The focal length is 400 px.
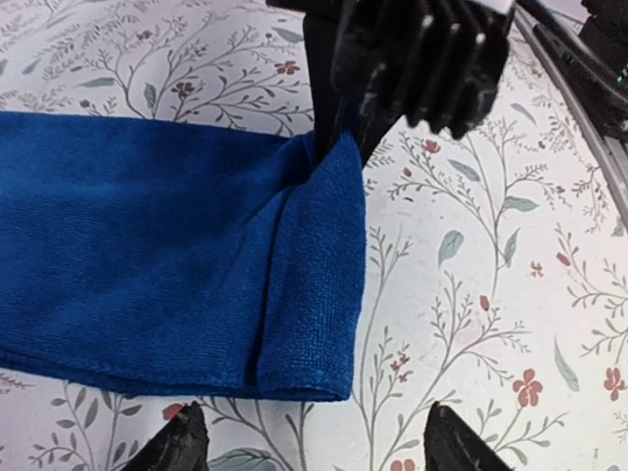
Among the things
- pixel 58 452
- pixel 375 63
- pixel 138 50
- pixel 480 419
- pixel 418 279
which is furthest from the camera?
pixel 138 50

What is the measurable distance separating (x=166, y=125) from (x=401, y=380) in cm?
17.9

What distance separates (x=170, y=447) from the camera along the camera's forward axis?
0.234 ft

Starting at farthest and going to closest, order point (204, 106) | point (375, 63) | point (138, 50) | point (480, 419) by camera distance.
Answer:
point (138, 50)
point (204, 106)
point (480, 419)
point (375, 63)

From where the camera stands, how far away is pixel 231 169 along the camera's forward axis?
197 mm

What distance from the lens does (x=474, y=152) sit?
24.4cm

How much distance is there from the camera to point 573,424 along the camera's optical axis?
15.1 cm

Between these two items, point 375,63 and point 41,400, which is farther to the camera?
point 41,400

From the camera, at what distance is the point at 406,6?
0.063 meters

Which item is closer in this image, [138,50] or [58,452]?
[58,452]

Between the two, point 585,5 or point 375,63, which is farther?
point 585,5

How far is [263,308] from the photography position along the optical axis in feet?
0.480

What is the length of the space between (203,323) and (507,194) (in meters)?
0.191

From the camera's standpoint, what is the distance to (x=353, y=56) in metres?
0.068

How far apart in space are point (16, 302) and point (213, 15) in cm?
27.6

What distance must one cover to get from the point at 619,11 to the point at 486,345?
1.082 ft

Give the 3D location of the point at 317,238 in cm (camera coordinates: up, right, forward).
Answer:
(-0.1, 0.1, 14.1)

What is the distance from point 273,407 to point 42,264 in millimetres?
121

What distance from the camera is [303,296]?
0.425 ft

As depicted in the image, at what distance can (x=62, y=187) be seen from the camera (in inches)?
6.95

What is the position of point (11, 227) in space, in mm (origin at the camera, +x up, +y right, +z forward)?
(3, -151, 159)

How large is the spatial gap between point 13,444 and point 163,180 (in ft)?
0.470

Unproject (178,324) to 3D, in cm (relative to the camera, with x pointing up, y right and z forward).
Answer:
(-3.5, -5.2, 14.5)
